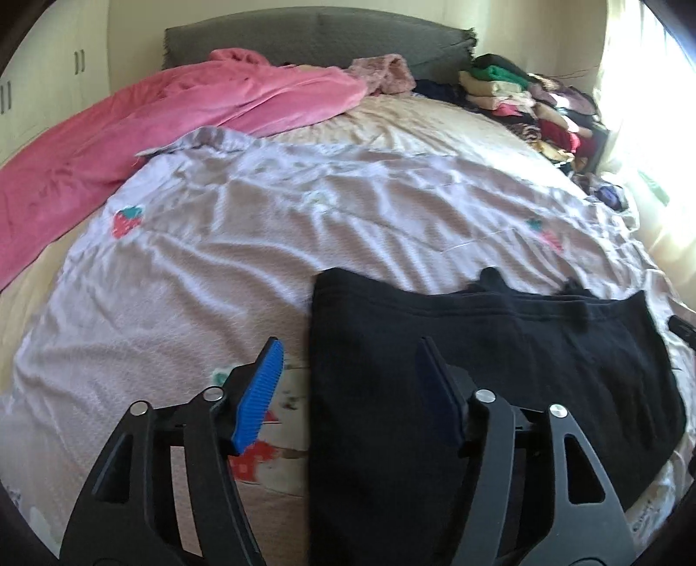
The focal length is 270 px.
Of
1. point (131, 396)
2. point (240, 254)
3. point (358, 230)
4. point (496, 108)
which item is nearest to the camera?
point (131, 396)

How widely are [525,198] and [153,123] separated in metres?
0.721

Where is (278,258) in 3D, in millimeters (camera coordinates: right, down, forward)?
(-57, -15, 215)

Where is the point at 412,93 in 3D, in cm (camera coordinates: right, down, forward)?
(38.7, -109.1, 128.5)

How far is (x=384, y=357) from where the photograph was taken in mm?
146

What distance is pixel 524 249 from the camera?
0.884 ft

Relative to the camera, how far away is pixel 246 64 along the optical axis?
600 mm

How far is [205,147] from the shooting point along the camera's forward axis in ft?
1.360

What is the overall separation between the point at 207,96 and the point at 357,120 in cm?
41.9

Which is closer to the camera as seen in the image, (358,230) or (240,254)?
(240,254)

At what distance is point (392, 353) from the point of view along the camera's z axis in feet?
0.491

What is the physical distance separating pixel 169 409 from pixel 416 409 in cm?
11.7

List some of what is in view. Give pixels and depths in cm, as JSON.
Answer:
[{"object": "pink blanket", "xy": [152, 126], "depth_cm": 36.6}, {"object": "lilac strawberry quilt", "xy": [217, 270], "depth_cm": 20.6}, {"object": "black sweatshirt", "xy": [522, 348], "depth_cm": 16.6}]

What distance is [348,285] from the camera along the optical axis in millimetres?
173

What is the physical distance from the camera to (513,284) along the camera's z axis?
0.758 feet

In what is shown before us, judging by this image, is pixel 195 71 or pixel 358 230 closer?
pixel 358 230

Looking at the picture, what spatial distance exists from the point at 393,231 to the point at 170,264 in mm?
215

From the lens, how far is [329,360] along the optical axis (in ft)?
0.480
